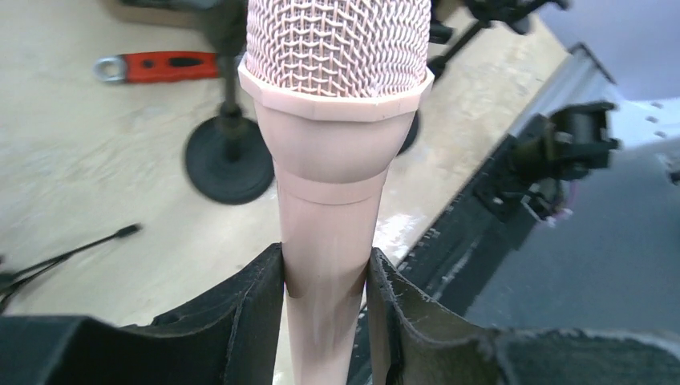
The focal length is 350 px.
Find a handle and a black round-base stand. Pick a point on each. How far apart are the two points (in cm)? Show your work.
Handle: pixel (176, 66), depth ≈ 40.1 cm
Black round-base stand: pixel (230, 168), depth ≈ 40.1 cm
Gap in the image plane ≈ 13.6 cm
Depth gap = 40.1 - 40.1 = 0.0 cm
Distance = √(gap in the image plane² + depth gap²) = √(13.6² + 0.0²) = 13.6 cm
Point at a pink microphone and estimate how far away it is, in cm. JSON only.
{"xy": [336, 78], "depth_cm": 7.1}
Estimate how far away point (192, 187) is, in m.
0.397
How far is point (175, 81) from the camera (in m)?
0.410
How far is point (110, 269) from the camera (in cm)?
35.8
